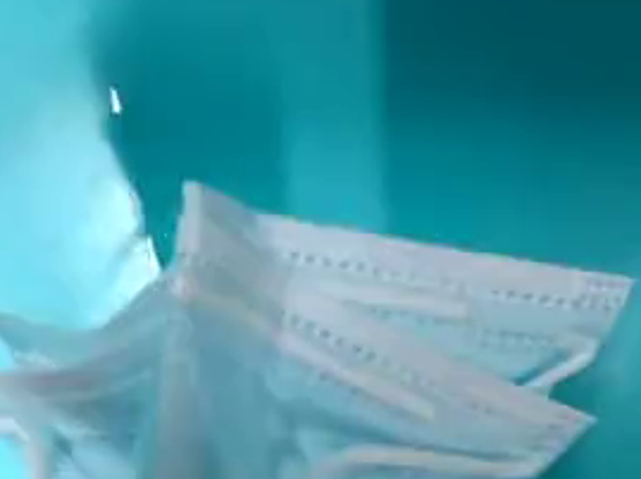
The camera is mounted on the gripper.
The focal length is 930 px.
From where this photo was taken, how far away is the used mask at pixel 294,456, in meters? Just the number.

0.157

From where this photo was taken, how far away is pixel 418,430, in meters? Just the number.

0.168

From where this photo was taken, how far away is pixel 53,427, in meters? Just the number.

0.167

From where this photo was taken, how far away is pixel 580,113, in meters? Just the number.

0.192

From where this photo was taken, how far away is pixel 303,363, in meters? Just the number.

0.163

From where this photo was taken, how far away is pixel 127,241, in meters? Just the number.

0.206

